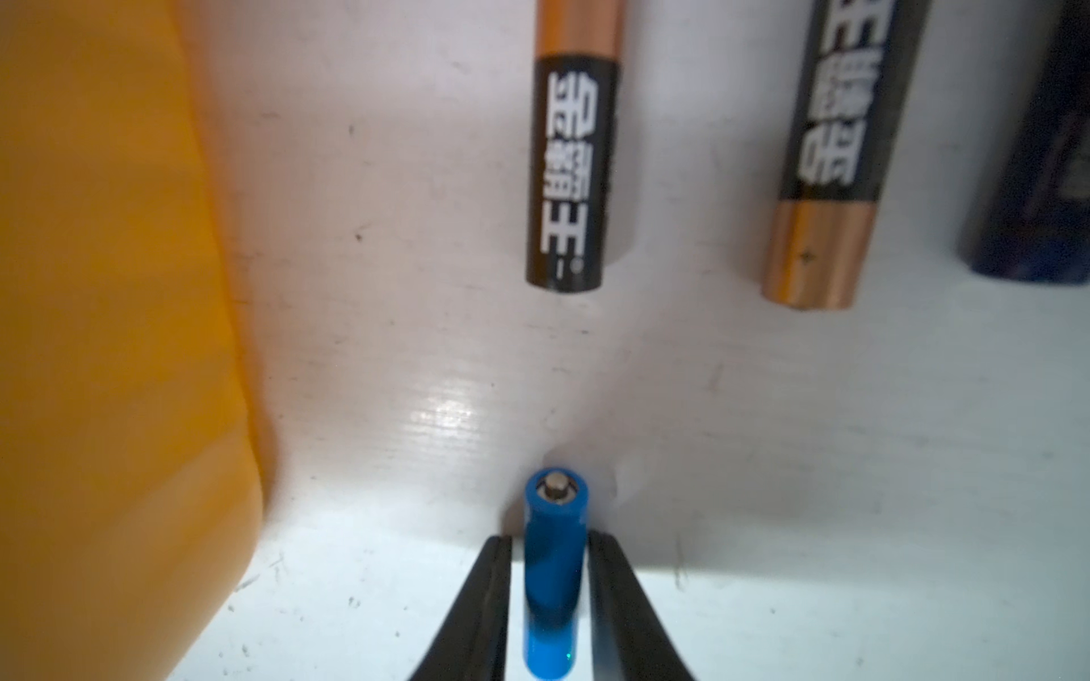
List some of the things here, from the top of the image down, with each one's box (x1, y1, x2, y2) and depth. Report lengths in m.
1. black and copper battery: [526, 0, 625, 292], 0.052 m
2. black and copper battery: [762, 0, 930, 309], 0.051 m

